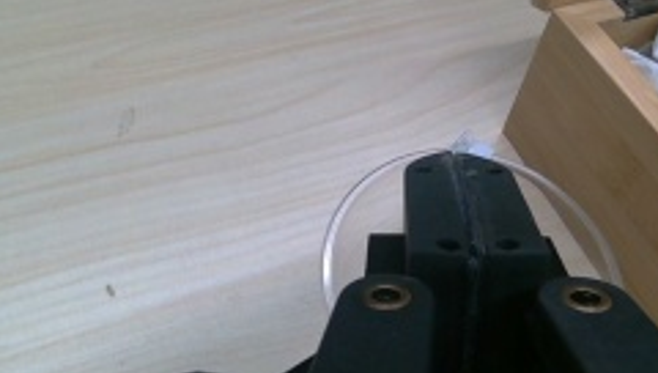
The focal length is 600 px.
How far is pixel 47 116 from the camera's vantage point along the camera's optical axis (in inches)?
11.01

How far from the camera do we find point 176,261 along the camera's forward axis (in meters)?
0.24

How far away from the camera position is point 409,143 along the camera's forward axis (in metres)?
0.28

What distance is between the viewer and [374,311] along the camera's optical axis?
0.236 ft

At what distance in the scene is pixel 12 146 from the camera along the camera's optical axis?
0.27m

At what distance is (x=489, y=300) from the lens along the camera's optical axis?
8.2 cm

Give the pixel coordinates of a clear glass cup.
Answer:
(371, 218)

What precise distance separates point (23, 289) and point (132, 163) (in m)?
0.06

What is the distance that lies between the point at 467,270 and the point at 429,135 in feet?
0.66

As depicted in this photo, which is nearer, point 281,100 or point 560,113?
point 560,113

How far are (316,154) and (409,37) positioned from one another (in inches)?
3.72

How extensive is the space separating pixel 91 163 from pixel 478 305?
0.22 m

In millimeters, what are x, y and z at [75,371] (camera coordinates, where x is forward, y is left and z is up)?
(215, 85, -63)

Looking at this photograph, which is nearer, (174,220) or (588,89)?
(588,89)

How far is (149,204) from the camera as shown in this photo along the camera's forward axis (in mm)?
254

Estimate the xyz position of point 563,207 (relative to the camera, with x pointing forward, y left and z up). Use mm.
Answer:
(248, -102, -9)

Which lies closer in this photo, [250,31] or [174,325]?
[174,325]

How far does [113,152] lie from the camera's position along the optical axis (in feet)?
0.88
